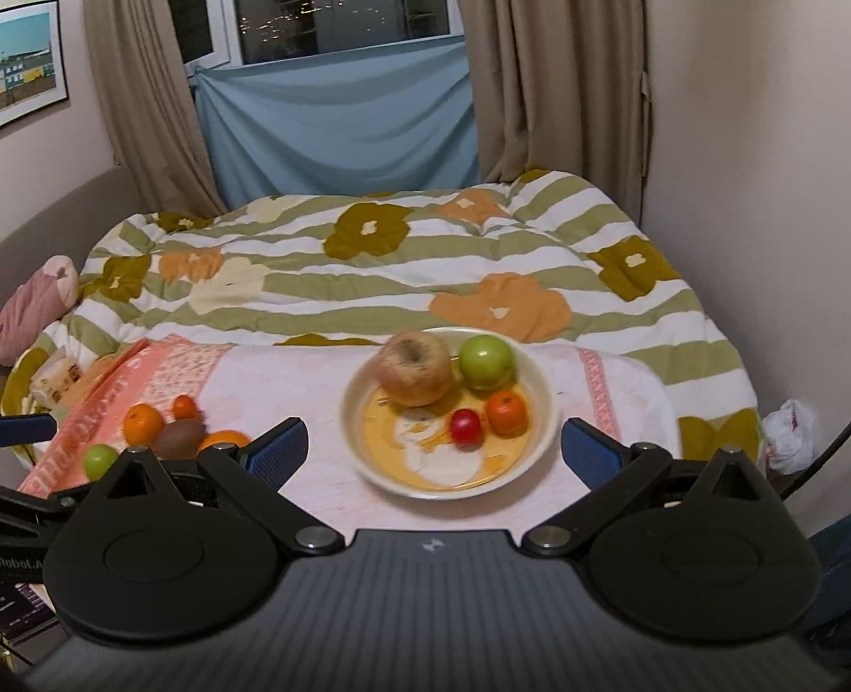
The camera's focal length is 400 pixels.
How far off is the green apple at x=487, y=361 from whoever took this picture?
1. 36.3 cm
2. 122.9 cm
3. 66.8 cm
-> 1
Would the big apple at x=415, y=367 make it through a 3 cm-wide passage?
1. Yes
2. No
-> 2
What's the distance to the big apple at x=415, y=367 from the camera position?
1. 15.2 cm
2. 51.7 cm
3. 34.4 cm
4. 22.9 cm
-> 3
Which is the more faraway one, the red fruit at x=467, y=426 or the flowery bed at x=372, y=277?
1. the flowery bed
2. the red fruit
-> 1
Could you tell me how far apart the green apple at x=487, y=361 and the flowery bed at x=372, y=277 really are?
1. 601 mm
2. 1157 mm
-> 1
